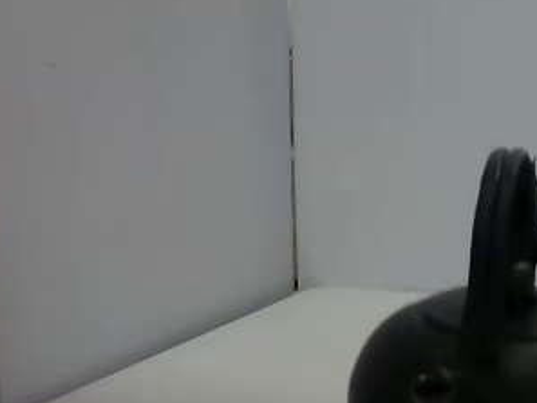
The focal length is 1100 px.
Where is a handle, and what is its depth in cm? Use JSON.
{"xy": [507, 217], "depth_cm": 41.6}
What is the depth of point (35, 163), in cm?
68.1
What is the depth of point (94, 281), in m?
0.75
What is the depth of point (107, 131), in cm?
73.9
